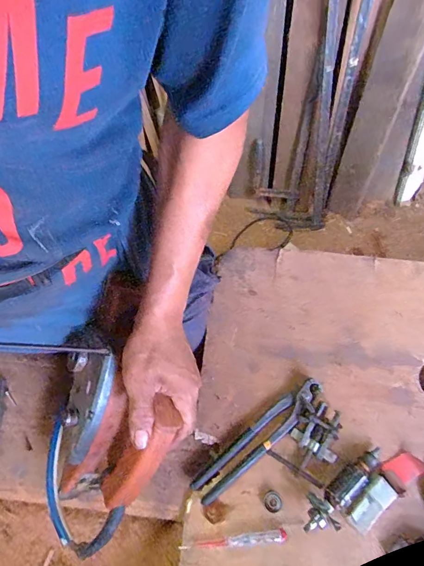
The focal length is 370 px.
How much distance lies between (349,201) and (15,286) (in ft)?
4.422

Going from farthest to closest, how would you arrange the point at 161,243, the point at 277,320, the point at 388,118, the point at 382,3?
the point at 388,118, the point at 382,3, the point at 277,320, the point at 161,243

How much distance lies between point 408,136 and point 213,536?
1.319 m

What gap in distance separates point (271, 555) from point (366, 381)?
0.855 feet

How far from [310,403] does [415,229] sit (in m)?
1.276

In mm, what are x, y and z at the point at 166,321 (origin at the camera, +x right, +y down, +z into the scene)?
(-47, 40, 388)

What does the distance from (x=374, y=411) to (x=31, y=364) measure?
1.660 feet

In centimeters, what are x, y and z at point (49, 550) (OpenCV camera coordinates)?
(-25.0, 41.1, 56.8)

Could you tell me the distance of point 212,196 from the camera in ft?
1.214

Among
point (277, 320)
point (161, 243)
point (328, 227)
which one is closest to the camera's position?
point (161, 243)

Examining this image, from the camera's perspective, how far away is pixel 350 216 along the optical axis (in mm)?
1440

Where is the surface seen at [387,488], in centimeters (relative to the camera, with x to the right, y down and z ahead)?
(22.4, 26.2, 47.3)

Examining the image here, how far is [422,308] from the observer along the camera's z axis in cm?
58.9

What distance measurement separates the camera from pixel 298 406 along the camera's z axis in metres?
0.514

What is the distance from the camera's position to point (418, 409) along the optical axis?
0.526 meters

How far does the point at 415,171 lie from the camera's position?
4.316 feet

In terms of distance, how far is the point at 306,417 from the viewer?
0.504 meters

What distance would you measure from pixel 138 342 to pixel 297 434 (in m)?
0.272

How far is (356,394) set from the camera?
1.738ft

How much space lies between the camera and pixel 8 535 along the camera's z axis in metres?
0.587

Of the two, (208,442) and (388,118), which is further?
(388,118)

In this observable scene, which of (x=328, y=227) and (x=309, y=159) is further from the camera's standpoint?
(x=328, y=227)

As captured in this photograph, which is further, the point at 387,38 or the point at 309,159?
the point at 309,159
